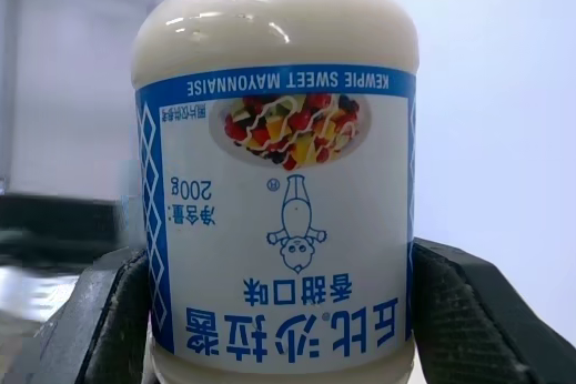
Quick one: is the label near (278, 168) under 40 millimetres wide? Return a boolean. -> false
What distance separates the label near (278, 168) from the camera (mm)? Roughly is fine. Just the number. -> 73
